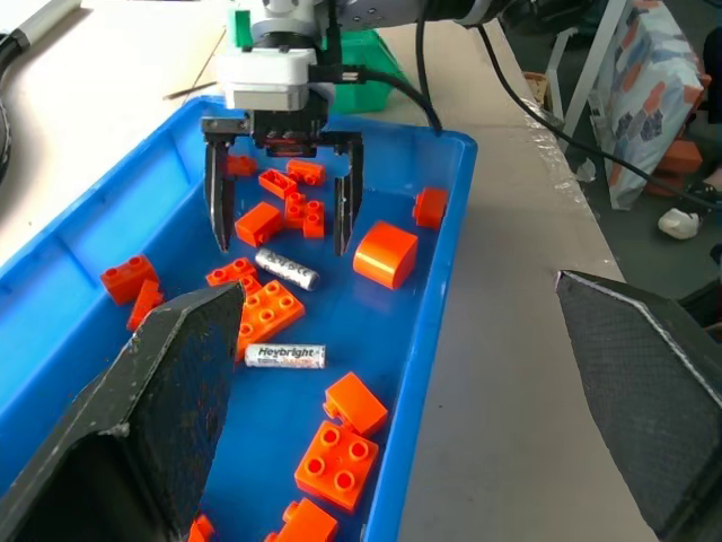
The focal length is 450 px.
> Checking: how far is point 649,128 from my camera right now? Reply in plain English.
The depth is 127.4 cm.
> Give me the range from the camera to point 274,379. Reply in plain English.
Somewhere near 24.6 cm.
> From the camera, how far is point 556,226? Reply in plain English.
Estimated at 34.0 cm.
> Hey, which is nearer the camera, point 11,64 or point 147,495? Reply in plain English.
Pretty sure it's point 147,495.
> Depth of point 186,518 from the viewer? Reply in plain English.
6.8 cm, roughly.
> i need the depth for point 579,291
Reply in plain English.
I'd estimate 9.1 cm.
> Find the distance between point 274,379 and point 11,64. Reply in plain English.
About 52.7 cm.
